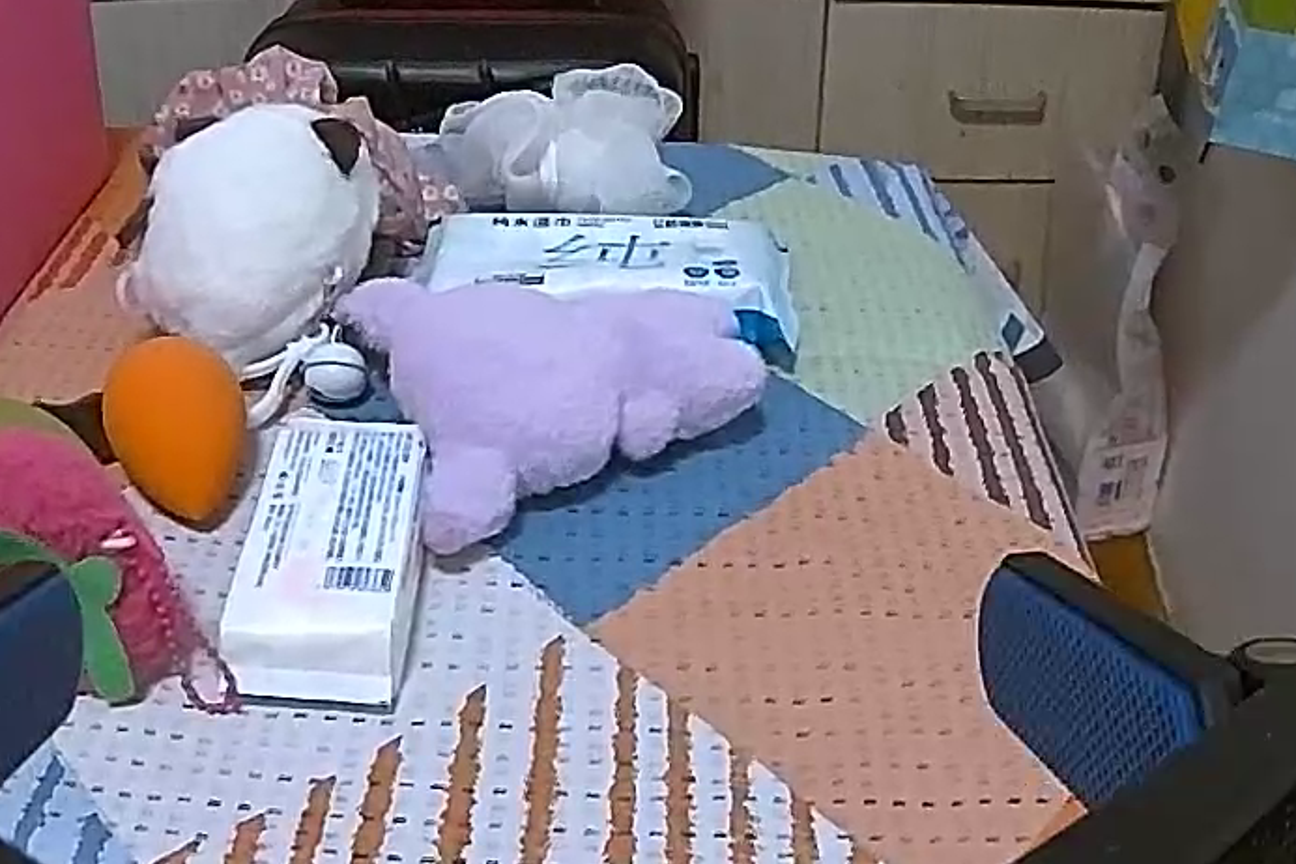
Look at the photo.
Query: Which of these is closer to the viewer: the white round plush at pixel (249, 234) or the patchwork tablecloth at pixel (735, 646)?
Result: The patchwork tablecloth
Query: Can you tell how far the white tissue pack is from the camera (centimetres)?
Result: About 32.6 cm
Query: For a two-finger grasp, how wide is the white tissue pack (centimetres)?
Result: About 4.5 cm
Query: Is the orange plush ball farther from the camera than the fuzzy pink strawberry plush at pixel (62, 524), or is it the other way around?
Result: The orange plush ball
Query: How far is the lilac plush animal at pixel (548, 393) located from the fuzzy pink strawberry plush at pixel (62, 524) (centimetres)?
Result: About 13.4 cm
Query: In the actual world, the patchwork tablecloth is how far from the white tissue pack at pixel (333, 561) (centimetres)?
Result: About 10.0 cm
